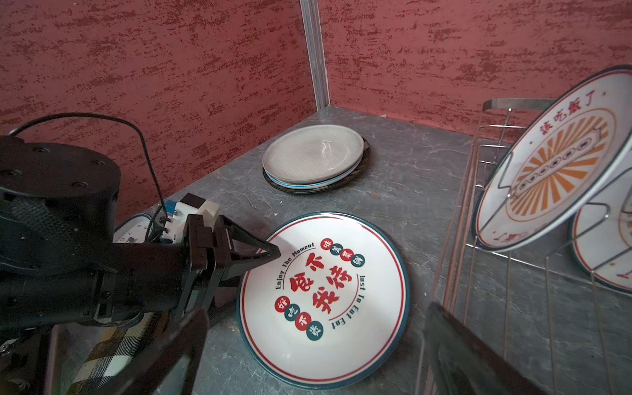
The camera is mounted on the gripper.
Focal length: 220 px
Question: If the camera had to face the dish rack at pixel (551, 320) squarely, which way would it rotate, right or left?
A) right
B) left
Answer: A

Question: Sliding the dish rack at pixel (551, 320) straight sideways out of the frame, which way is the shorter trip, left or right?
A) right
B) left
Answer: A

